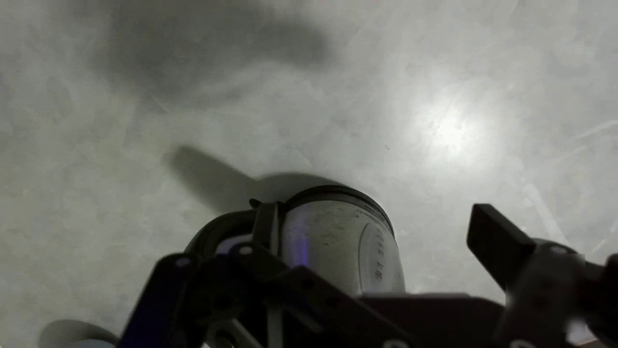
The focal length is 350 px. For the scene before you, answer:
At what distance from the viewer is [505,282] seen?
0.436ft

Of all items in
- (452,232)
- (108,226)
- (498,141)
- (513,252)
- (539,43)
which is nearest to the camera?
(513,252)

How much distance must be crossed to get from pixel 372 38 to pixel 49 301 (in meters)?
0.610

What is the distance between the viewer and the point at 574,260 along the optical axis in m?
0.112

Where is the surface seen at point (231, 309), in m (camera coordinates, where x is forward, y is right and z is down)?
(0.115, -0.026, 0.043)

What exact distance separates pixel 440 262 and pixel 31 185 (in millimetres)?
562

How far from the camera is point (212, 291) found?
0.111m

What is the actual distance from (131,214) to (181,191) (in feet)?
0.276

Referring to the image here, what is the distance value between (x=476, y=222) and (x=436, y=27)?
0.924ft

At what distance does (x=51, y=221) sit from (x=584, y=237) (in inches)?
27.73

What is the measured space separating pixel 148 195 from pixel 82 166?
0.093 meters

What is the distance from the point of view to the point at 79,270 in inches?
20.74

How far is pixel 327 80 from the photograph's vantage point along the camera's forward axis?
0.398m

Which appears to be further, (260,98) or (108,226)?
(108,226)

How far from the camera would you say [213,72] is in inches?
16.04

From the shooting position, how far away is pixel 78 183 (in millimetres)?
477

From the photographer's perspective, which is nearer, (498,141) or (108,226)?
(498,141)

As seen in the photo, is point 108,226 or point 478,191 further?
point 108,226

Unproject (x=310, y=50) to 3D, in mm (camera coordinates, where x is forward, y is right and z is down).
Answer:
(389, 0, -137)

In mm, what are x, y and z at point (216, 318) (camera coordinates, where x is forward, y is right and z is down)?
(114, -30, 46)

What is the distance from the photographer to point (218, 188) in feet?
1.503

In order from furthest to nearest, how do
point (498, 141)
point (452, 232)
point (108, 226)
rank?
1. point (108, 226)
2. point (452, 232)
3. point (498, 141)

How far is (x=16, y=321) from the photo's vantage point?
0.575m
